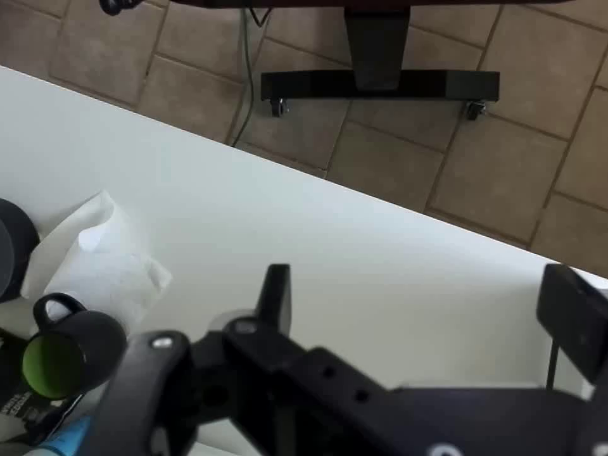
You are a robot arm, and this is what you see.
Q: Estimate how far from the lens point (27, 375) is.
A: Estimated at 59.4 centimetres.
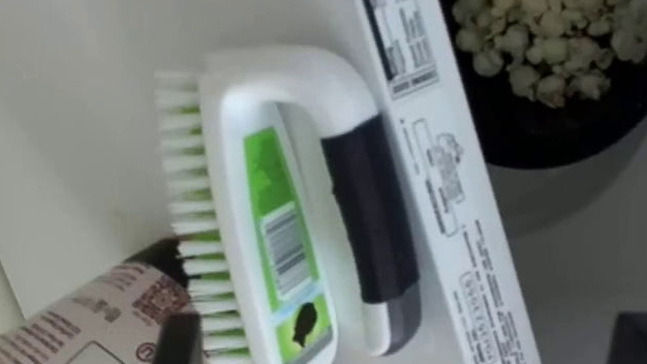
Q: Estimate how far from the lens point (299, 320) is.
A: Estimated at 19.9 centimetres.
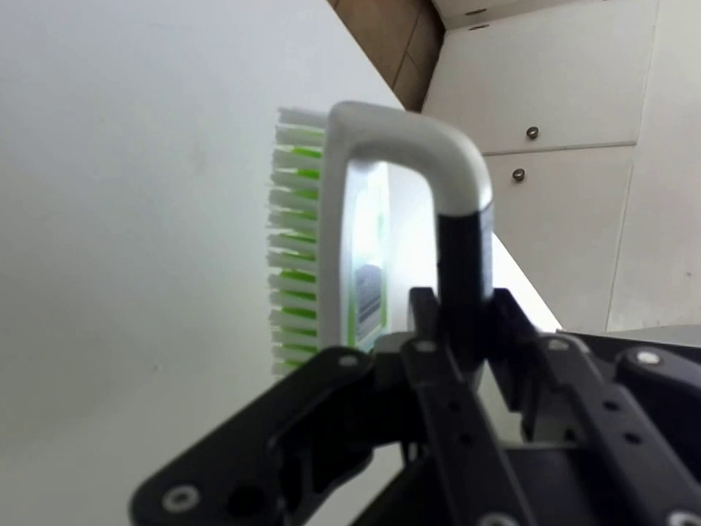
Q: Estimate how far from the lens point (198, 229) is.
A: Estimated at 19.8 centimetres.
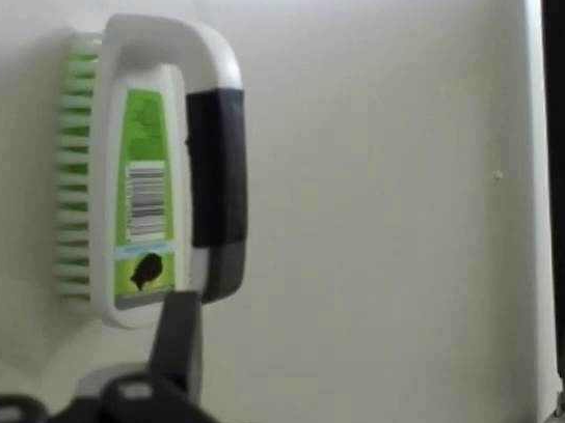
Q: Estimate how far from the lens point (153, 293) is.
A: Estimated at 26.2 centimetres.
